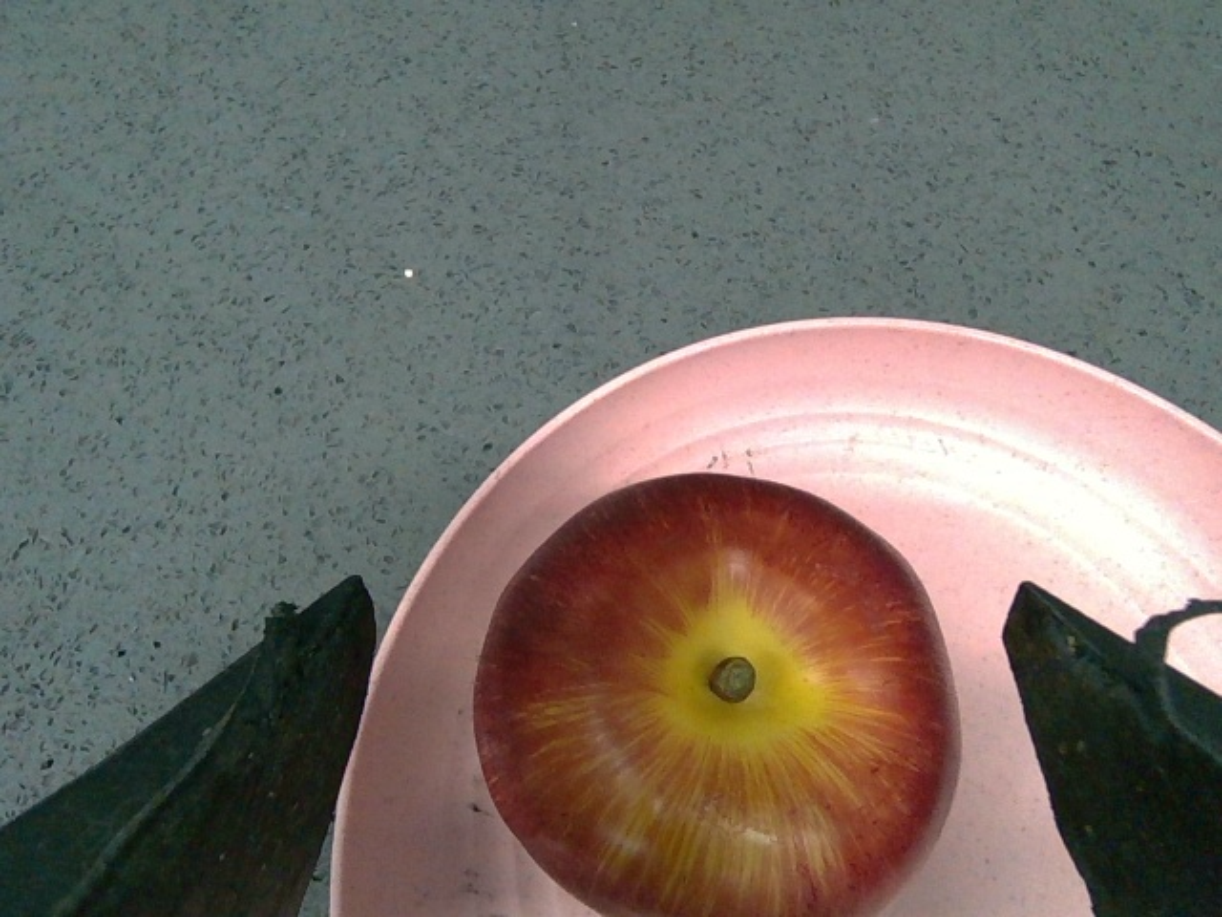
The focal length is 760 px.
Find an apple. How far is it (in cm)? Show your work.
Location: (718, 715)
Opposite edges: (474, 695), (953, 695)
Span in pixels = 953 - 474 = 479 px
Real span: about 6.9 cm
Depth = focal length * real span / span in pixels = 760 * 6.9 / 479 = 10.9 cm
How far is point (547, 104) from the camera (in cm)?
26.8
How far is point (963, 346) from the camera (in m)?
0.182
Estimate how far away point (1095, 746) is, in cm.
8.3
